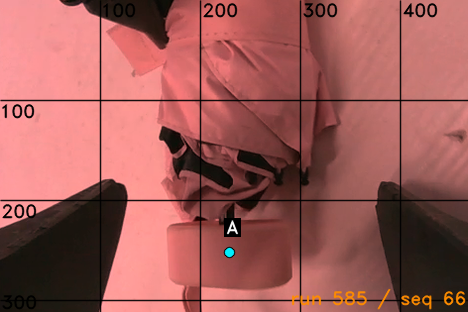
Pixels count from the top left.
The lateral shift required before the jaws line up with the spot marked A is 7 mm left.
